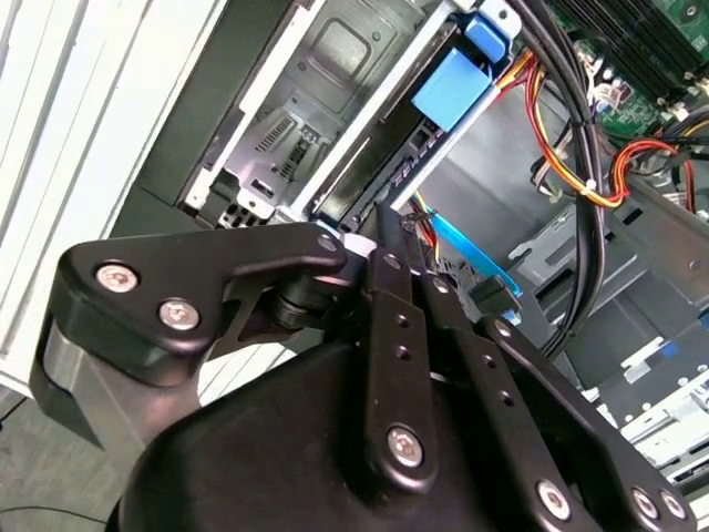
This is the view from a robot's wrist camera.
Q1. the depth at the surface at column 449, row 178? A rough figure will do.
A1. 0.36 metres

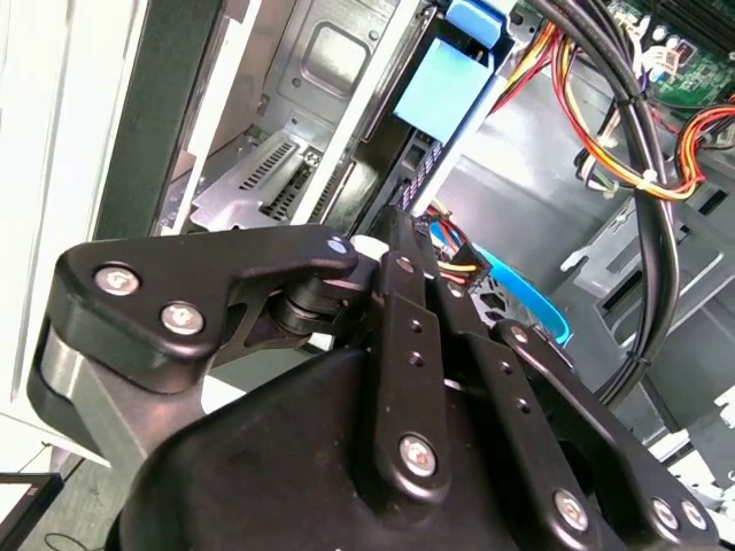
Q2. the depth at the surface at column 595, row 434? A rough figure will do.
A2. 0.10 metres

